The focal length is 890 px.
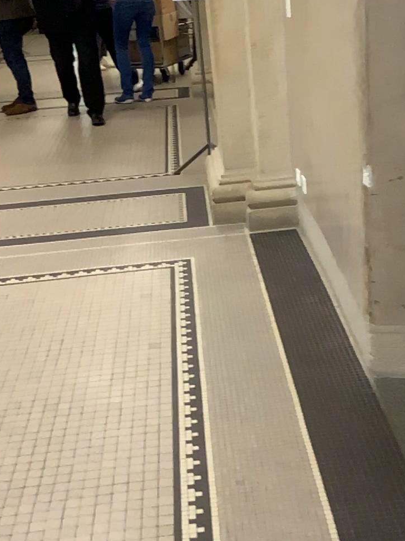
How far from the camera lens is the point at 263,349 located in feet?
10.9

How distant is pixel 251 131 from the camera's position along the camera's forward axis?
4683 mm

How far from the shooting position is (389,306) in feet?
9.73

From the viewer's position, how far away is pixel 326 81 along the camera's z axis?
3224 millimetres

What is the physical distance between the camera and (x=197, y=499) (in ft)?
8.24

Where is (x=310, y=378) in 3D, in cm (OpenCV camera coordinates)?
(37, 37, 308)

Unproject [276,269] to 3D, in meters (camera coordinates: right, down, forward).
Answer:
(0.34, -0.01, 4.10)

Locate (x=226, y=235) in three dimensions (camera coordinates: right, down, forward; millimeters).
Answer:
(127, -181, 4641)

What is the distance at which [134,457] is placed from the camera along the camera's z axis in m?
2.74

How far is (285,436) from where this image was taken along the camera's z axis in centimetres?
277

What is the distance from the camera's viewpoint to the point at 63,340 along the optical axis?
3602 millimetres

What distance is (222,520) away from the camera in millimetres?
2411
